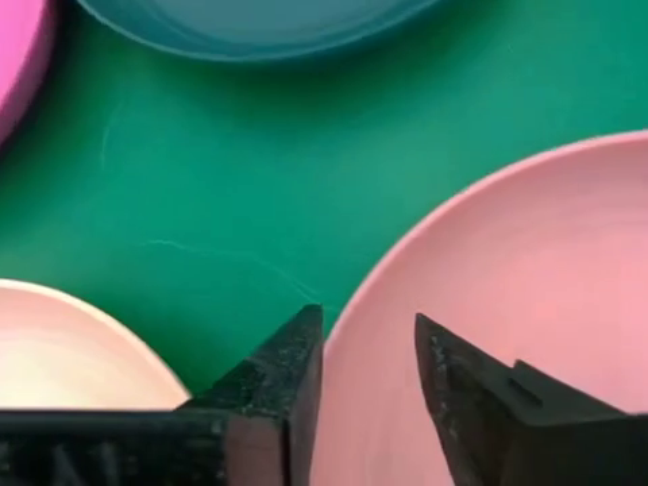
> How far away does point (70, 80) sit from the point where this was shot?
Approximately 18.4 centimetres.
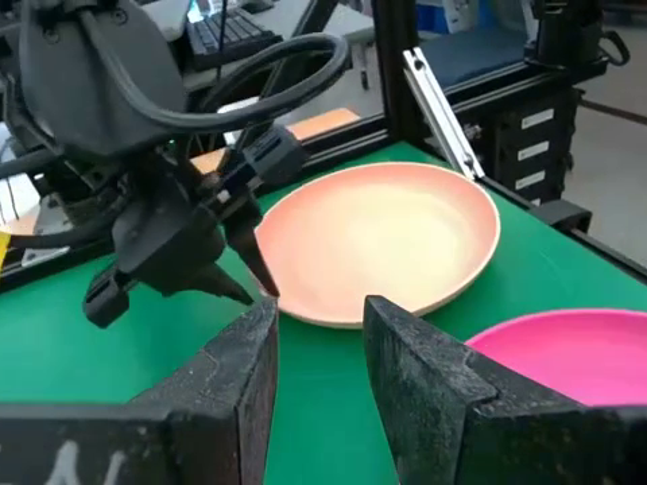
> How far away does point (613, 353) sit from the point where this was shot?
Approximately 24.5 centimetres.
